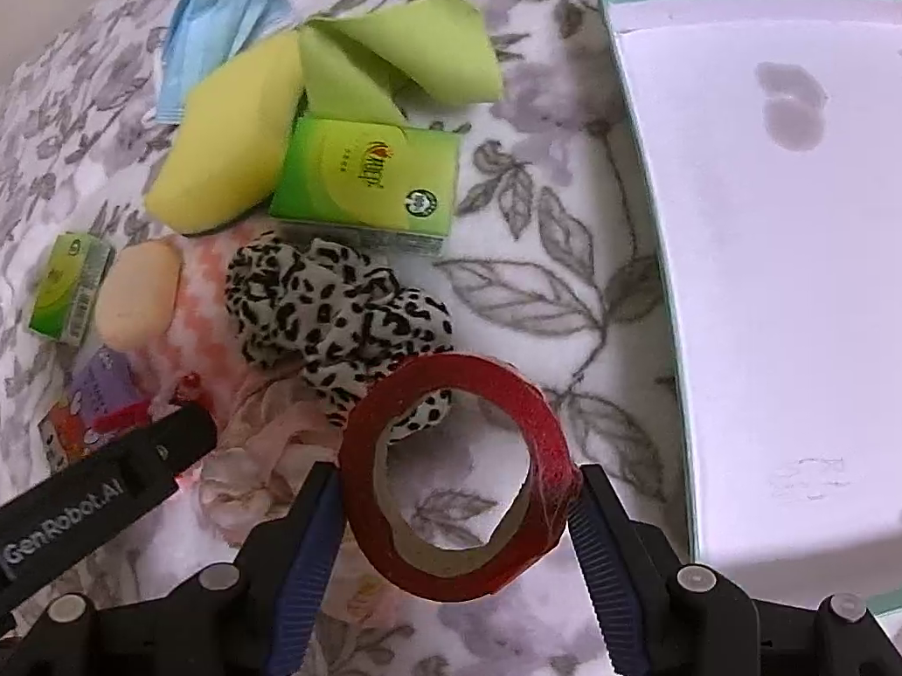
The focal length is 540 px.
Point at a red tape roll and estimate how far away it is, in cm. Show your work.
Location: (530, 527)
Edge pixels: (383, 377), (523, 570)
Size in the image = √((523 - 383)² + (570 - 377)²) = 238 px
True size ≈ 5.2 cm
Depth = focal length × true size / size in the image = 540 × 5.2 / 238 = 11.8 cm
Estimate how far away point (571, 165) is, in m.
0.192
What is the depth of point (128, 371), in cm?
21.5
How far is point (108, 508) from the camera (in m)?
0.100
